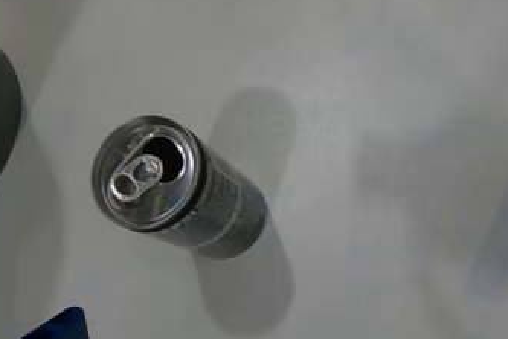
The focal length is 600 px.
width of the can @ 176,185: 4.6 centimetres
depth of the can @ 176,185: 26.4 centimetres
